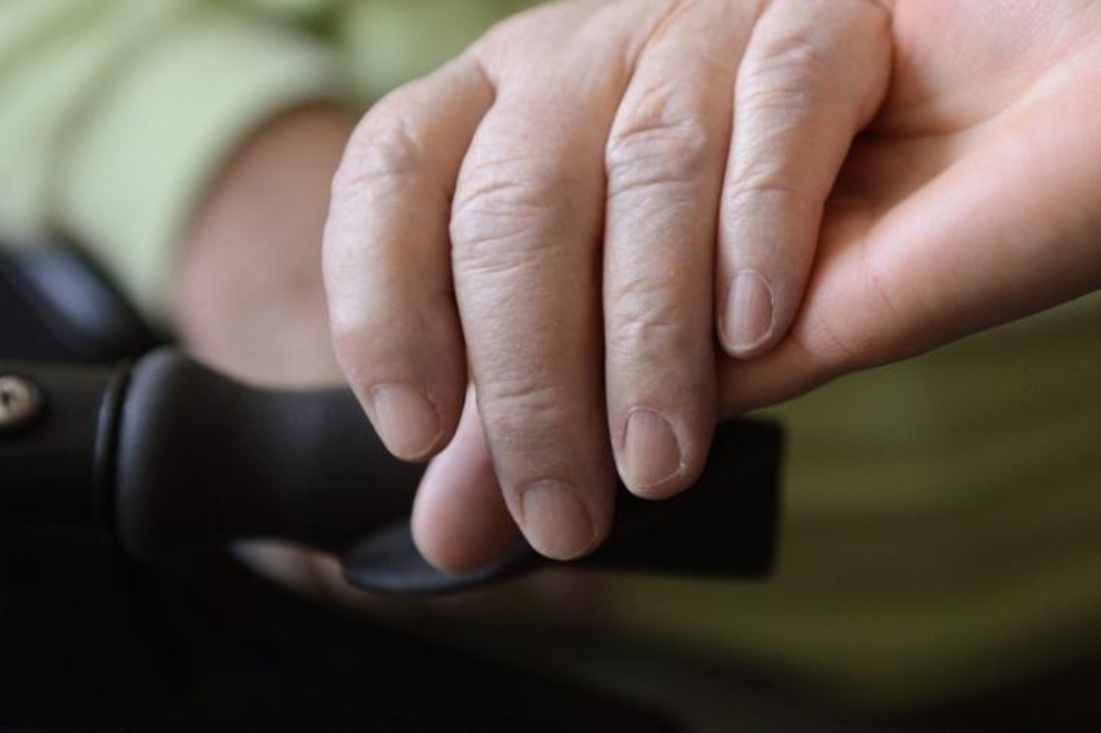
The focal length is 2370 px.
Looking at the black plastic grip seen at (366,494), how wide is it in centimeters? Answer in a sentence.
=> Side to side, the width of the black plastic grip seen at (366,494) is about 3.3 cm.
how long is the black plastic grip seen at (366,494) actually, not in the image
In centimeters, please. Answer in a sentence.
=> Lengthwise, the black plastic grip seen at (366,494) comes in at around 12.0 cm.
What's the distance from my viewpoint to the black plastic grip seen at (366,494) in centimeters? Answer in a sentence.
=> The black plastic grip seen at (366,494) lies at roughly 43.1 cm from the camera.
